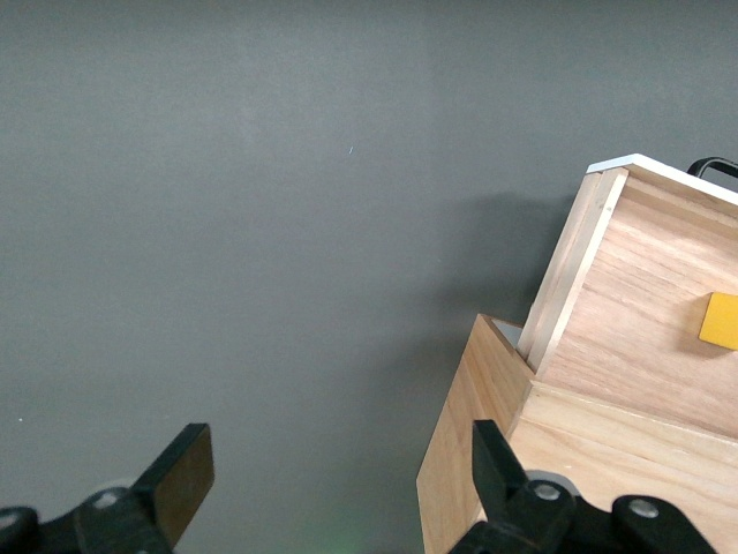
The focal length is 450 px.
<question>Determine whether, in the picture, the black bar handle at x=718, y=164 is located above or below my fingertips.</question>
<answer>Above.</answer>
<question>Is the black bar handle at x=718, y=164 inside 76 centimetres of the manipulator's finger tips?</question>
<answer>Yep.</answer>
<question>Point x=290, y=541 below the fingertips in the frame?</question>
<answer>Yep.</answer>
